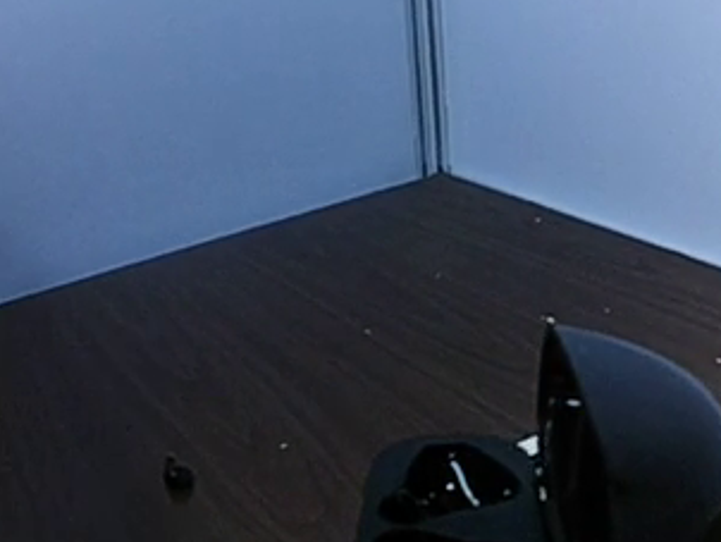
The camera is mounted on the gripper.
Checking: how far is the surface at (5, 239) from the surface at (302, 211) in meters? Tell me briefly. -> The Euclidean distance from the surface at (5, 239) to the surface at (302, 211) measures 0.349 m.
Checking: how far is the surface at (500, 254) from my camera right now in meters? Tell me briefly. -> The surface at (500, 254) is at a depth of 0.743 m.
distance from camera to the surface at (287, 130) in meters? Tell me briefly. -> From where the picture was taken, the surface at (287, 130) is about 0.916 m away.
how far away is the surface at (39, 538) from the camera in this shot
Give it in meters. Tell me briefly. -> The surface at (39, 538) appears at a camera distance of 0.431 m.
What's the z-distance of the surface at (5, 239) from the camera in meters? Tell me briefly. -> The distance between the lens and the surface at (5, 239) is 0.777 m.
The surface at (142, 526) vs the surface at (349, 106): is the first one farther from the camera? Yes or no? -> no
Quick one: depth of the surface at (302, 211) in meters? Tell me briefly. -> From the viewpoint of this photo, the surface at (302, 211) is 0.959 m away.
